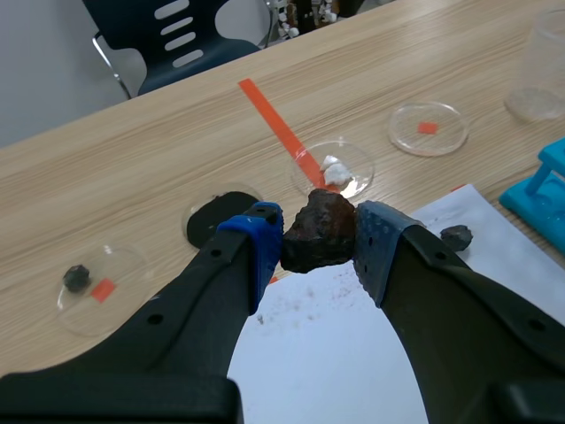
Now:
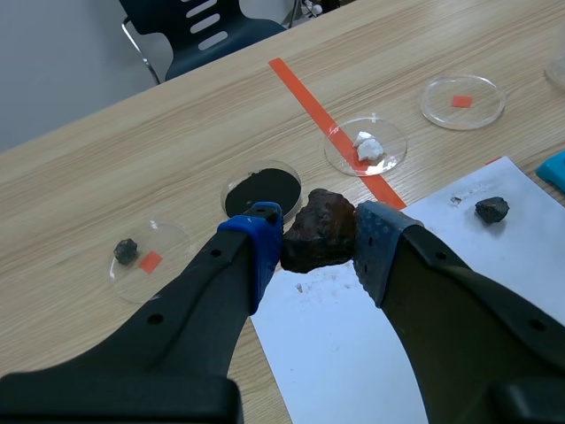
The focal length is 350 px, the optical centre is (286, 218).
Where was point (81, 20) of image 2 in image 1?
[49, 33]
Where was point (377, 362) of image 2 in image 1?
[339, 400]
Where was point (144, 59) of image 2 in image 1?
[115, 75]
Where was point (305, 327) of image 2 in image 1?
[265, 361]
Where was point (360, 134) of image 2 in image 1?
[327, 158]
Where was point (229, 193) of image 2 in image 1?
[191, 217]
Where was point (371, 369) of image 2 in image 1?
[333, 408]
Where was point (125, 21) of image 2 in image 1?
[96, 36]
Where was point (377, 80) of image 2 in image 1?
[346, 105]
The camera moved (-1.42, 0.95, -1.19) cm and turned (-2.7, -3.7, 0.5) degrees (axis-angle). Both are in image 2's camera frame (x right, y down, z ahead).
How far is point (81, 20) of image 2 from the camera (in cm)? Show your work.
Match in image 1: (49, 33)
Lens distortion: small
Corrected for the turn = (49, 33) rotated by (2.7, 3.7, -0.5) degrees = (73, 21)
Shift in x = 73 - 81 = -8 px, too small to triangulate
Depth: about 91.3 cm
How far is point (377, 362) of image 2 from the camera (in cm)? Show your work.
Match in image 1: (339, 400)
Lens distortion: small
Corrected for the turn = (339, 400) rotated by (2.7, 3.7, -0.5) degrees = (362, 381)
Shift in y = 381 - 362 = 19 px
Pixels from centre = 381 - 218 = 163 px
Depth = (focal length * move down - pixels from centre * move ahead) / shift = (350 * 0.95 - 163 * (-1.19)) / 19 = (332.5 - (-193.97)) / 19 = 526.47 / 19 = 27.7 cm
